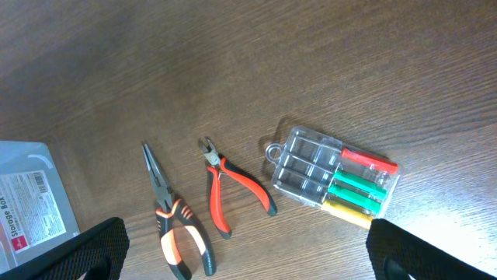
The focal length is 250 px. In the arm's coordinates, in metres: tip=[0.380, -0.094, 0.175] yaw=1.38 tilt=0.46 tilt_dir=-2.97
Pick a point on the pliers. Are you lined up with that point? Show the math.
Pliers: pixel (220, 166)
Spot straight below the gripper: (276, 171)
Offset right in the picture: about -0.060 m
Offset up in the picture: about 0.005 m
Picture right, in the arm's axes = (cos(yaw), sin(yaw)) = (cos(1.38), sin(1.38)) = (0.190, 0.982)
Picture up, in the arm's axes = (-sin(yaw), cos(yaw)) = (-0.982, 0.190)
Move = offset right * picture right + offset up * picture up = -0.060 * (0.190, 0.982) + 0.005 * (-0.982, 0.190) = (-0.016, -0.058) m
New position = tip + move = (0.380, -0.094) + (-0.016, -0.058) = (0.364, -0.152) m
Distance to move = sqrt((-0.016)^2 + (-0.058)^2) = 0.060 m
Lined up (within 0.02 m)? 0.060 >= 0.02, so no
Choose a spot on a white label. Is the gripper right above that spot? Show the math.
White label: pixel (29, 214)
Spot straight below the gripper: (276, 171)
Offset right in the picture: about -0.255 m
Offset up in the picture: about -0.046 m
Picture right, in the arm's axes = (cos(yaw), sin(yaw)) = (cos(1.38), sin(1.38)) = (0.190, 0.982)
Picture up, in the arm's axes = (-sin(yaw), cos(yaw)) = (-0.982, 0.190)
Move = offset right * picture right + offset up * picture up = -0.255 * (0.190, 0.982) + (-0.046) * (-0.982, 0.190) = (-0.003, -0.259) m
New position = tip + move = (0.380, -0.094) + (-0.003, -0.259) = (0.377, -0.353) m
Distance to move = sqrt((-0.003)^2 + (-0.259)^2) = 0.259 m
Lined up (within 0.02 m)? 0.259 >= 0.02, so no
